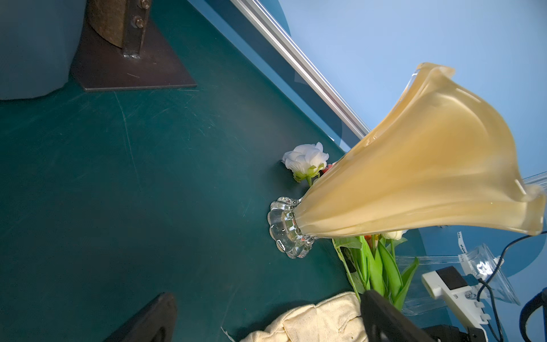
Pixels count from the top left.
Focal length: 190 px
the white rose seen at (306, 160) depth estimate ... 0.305 m
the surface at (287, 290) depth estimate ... 0.239 m
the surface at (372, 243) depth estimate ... 0.347 m
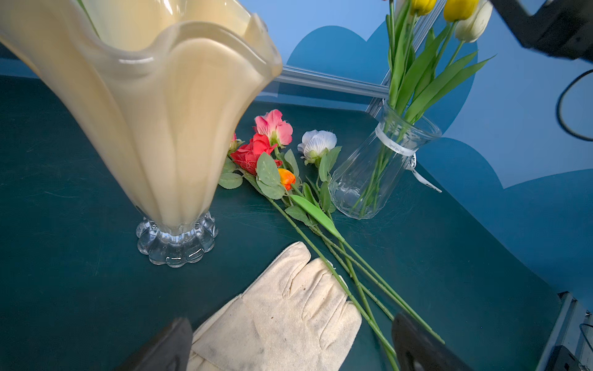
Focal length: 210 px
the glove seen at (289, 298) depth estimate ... 0.255 m
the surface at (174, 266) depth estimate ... 0.236 m
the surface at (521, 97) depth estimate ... 0.497 m
